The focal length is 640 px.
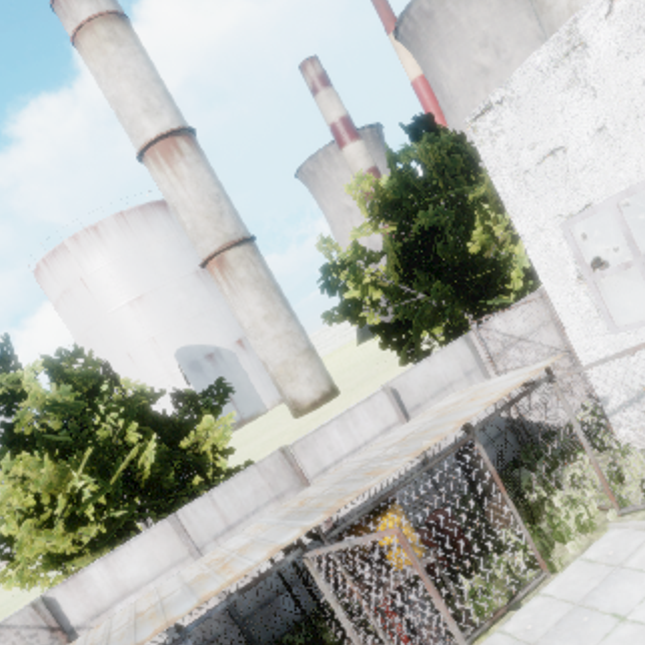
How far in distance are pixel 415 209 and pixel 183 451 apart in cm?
1043

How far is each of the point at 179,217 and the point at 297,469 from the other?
52109mm

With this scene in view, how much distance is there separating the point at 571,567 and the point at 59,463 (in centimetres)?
1125

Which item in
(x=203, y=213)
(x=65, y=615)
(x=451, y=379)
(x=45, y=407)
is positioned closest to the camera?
(x=65, y=615)

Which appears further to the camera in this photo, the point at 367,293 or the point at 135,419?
the point at 367,293

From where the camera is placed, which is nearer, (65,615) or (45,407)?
(65,615)

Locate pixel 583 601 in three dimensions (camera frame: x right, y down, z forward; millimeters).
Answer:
(4046, 4314, 8943)

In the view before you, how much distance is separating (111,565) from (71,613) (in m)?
1.16

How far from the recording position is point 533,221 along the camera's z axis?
43.7 feet

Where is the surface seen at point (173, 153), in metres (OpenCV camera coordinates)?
(-12.75, -14.44, 62.94)

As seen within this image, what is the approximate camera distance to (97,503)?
1488 cm

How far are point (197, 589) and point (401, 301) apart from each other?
39.7 feet

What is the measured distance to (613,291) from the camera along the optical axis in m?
14.2

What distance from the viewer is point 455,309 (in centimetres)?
2044

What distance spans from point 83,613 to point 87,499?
235cm

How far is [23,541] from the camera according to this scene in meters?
13.6

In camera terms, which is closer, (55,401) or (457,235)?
(55,401)

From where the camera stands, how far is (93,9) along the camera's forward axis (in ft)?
208

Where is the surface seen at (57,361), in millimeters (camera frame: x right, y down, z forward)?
(-6359, 1115, 16737)

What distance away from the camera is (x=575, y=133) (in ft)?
37.9

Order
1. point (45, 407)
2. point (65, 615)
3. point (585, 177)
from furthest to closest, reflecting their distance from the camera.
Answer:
point (45, 407), point (65, 615), point (585, 177)

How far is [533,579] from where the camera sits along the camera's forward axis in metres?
10.1

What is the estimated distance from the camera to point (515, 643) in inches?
350
